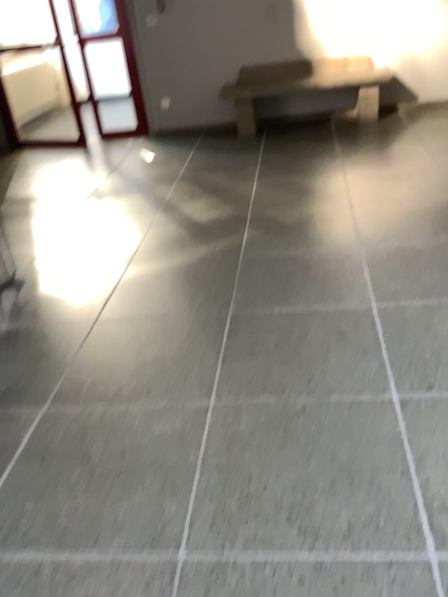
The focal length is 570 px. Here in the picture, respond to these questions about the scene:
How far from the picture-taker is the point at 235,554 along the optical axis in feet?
5.32

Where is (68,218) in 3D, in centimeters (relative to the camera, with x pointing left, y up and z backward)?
(119, 62, -440)

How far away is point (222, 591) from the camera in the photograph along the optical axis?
5.00ft

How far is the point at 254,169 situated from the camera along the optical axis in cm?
496

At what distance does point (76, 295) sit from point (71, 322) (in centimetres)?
30

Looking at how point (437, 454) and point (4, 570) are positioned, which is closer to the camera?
point (4, 570)

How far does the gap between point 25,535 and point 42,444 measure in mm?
419

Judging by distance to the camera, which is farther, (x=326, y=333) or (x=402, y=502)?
(x=326, y=333)

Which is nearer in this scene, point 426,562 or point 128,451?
point 426,562

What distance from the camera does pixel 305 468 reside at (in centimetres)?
187

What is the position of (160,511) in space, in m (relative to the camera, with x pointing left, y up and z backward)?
(0.20, -0.67, -1.79)

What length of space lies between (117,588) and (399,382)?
49.0 inches

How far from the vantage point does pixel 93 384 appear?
8.02ft

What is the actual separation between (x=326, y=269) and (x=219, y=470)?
4.98 feet

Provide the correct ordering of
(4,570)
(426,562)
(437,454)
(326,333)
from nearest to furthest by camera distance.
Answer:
(426,562) → (4,570) → (437,454) → (326,333)

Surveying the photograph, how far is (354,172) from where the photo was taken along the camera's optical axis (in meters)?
4.54

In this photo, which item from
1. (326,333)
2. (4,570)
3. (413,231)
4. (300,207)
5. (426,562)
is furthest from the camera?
(300,207)

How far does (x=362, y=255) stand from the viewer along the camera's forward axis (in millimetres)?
3196

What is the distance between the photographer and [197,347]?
8.51ft

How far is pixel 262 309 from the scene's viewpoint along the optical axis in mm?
2815

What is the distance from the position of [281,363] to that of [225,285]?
31.8 inches

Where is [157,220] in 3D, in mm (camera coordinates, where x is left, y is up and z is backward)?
(478, 561, -4131)

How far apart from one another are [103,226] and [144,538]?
9.22ft
